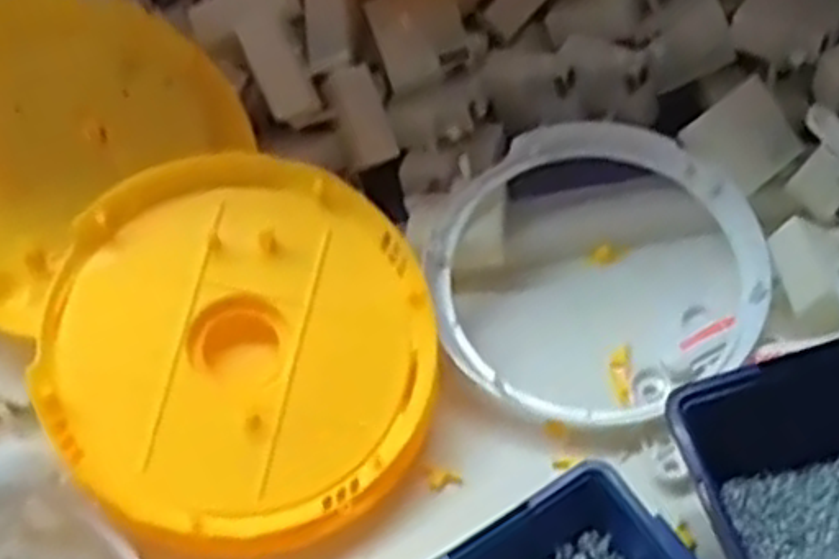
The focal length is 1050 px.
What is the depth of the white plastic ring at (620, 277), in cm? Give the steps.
Endpoints: (426, 272), (773, 272)
True span ≈ 19.1 cm
Apparent span = 773 - 426 = 347 px
Distance = focal length * true span / apparent span = 1050 * 19.1 / 347 = 57.8 cm
